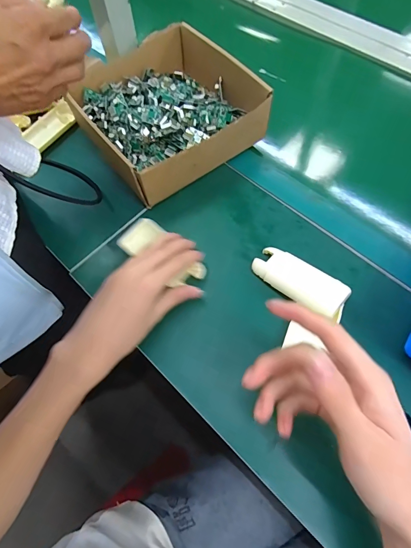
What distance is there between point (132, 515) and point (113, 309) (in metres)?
0.295

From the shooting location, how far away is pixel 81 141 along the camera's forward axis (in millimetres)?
503

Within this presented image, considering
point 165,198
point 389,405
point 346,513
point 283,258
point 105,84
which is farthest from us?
point 105,84

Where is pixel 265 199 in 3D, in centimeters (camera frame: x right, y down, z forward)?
(7.5, -9.4, 42.7)

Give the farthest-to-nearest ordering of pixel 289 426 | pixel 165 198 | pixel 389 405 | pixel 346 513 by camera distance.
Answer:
pixel 165 198 → pixel 346 513 → pixel 289 426 → pixel 389 405

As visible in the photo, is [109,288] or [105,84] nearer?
[109,288]

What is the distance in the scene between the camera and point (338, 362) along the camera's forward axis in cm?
21.9

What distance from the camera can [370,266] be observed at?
1.265 feet

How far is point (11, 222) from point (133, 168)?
0.447ft

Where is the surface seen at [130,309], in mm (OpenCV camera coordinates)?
(-70, 34, 319)

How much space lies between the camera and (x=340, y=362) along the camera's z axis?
218 millimetres

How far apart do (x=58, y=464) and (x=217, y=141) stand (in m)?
1.002

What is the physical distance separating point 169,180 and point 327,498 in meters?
0.369

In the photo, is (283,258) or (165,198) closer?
(283,258)

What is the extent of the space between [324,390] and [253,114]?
1.116ft

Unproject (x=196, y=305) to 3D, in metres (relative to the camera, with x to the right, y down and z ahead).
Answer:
(-0.011, 0.036, 0.395)

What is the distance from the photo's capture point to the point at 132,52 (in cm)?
48.4

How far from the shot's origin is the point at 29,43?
0.816 feet

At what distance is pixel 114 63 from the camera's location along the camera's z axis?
0.479m

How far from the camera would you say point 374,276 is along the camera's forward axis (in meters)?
0.380

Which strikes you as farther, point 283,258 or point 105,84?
point 105,84

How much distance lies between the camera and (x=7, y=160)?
32.0cm

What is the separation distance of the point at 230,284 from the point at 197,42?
35.6 centimetres
